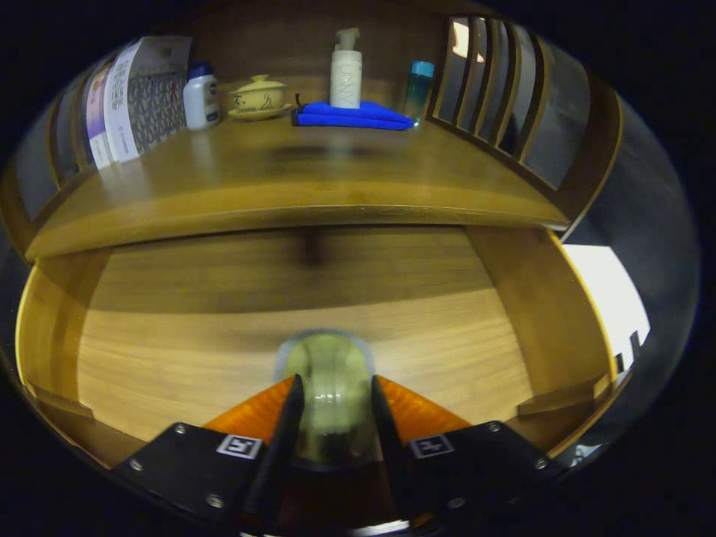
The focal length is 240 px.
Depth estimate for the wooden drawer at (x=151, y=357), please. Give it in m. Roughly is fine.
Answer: 0.14 meters
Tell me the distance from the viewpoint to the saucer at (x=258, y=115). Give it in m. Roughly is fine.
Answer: 0.23 meters
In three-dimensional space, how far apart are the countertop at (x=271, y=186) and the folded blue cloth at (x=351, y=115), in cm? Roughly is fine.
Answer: 19 centimeters
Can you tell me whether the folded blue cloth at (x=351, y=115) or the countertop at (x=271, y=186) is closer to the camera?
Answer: the countertop
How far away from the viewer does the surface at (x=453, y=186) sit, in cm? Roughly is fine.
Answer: 16 centimeters
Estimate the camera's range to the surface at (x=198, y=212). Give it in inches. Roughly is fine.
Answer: 4 inches
